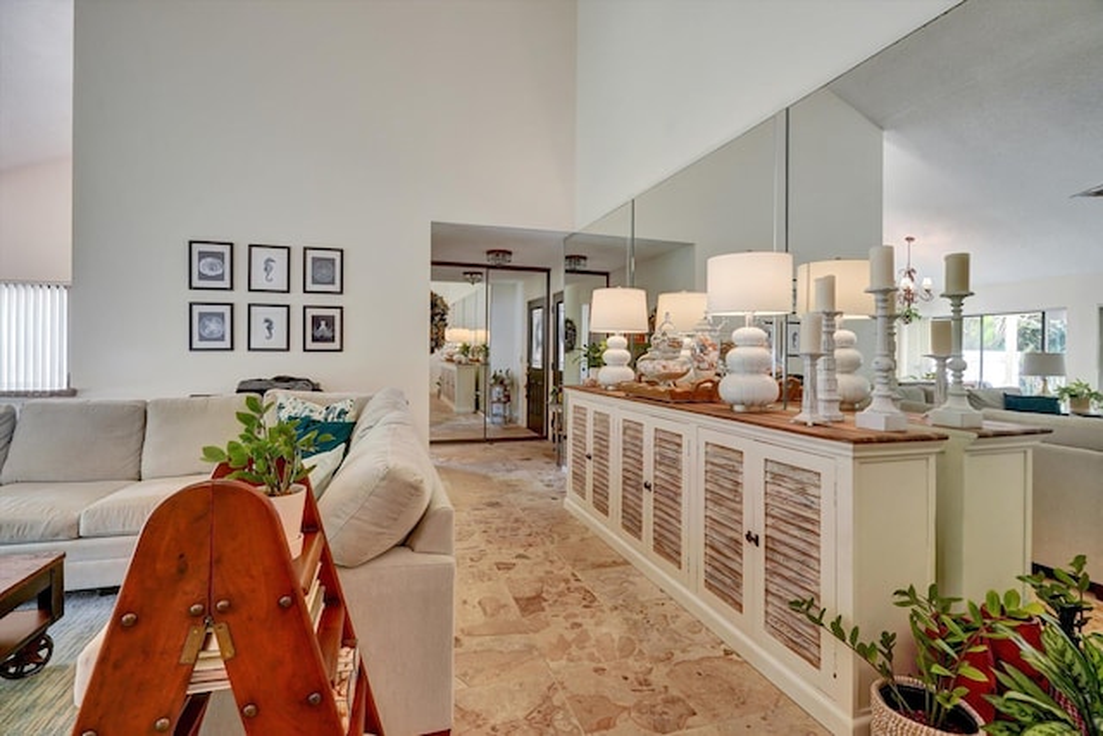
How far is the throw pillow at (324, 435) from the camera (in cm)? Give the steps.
Opposite edges: (297, 436), (355, 426)
Physical size ~ 33.1 cm
Size in pixels = sqrt((355 - 297)**2 + (436 - 426)**2) = 59 px
Focal length ~ 550 px
Depth = focal length * physical size / size in pixels = 550 * 33.1 / 59 = 308.6 cm
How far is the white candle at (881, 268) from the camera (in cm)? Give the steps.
Opposite edges: (880, 245), (882, 290)
Physical size ~ 14.4 cm
Size in pixels = sqrt((882 - 880)**2 + (290 - 245)**2) = 45 px
Depth = focal length * physical size / size in pixels = 550 * 14.4 / 45 = 176.0 cm
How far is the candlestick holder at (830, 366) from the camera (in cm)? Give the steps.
Opposite edges: (825, 313), (830, 422)
Physical size ~ 37.5 cm
Size in pixels = sqrt((830 - 825)**2 + (422 - 313)**2) = 109 px
Depth = focal length * physical size / size in pixels = 550 * 37.5 / 109 = 189.2 cm
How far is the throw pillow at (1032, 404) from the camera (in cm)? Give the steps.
Opposite edges: (1003, 402), (1060, 405)
Physical size ~ 18.0 cm
Size in pixels = sqrt((1060 - 1003)**2 + (405 - 402)**2) = 57 px
Depth = focal length * physical size / size in pixels = 550 * 18.0 / 57 = 173.7 cm
